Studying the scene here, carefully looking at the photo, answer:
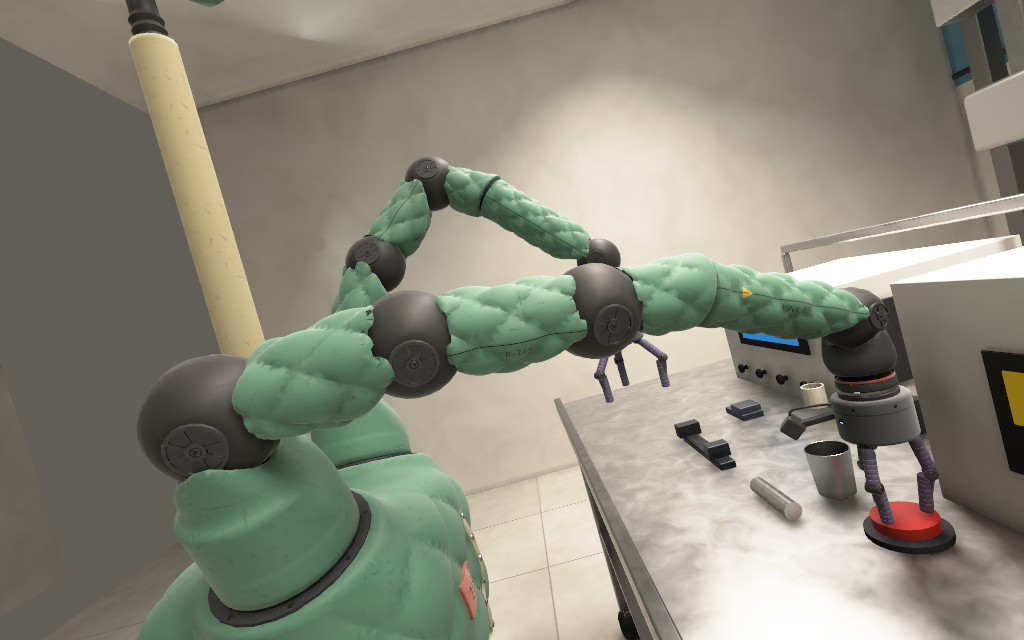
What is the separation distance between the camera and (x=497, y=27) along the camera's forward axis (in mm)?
3399

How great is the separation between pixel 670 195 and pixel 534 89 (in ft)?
4.03

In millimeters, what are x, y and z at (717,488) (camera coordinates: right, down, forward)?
(360, 295, 842)

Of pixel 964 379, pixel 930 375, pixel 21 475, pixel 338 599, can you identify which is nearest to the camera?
pixel 338 599

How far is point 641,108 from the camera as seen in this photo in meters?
3.42

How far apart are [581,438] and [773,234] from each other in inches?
113.23

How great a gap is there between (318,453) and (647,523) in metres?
0.55

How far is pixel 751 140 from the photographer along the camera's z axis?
3428mm

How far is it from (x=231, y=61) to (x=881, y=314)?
3668 mm

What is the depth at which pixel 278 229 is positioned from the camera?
3.45m

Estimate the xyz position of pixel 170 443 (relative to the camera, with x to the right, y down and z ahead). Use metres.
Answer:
(-0.274, 0.099, 0.386)

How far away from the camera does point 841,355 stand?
59.5 cm

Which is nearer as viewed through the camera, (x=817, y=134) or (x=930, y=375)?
(x=930, y=375)

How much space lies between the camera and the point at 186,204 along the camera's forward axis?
23.27 inches

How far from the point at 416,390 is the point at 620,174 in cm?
331.0

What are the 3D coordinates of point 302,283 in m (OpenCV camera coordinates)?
(-1.508, -0.263, 3.462)

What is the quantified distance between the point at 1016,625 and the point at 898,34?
4385 mm

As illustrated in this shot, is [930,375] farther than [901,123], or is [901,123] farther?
[901,123]

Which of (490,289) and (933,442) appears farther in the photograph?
(933,442)

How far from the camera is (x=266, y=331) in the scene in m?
3.47

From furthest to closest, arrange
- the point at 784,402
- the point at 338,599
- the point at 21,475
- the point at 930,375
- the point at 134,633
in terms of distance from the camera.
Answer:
the point at 21,475 → the point at 134,633 → the point at 784,402 → the point at 930,375 → the point at 338,599

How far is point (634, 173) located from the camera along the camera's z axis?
3436 mm

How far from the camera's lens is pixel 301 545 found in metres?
0.44
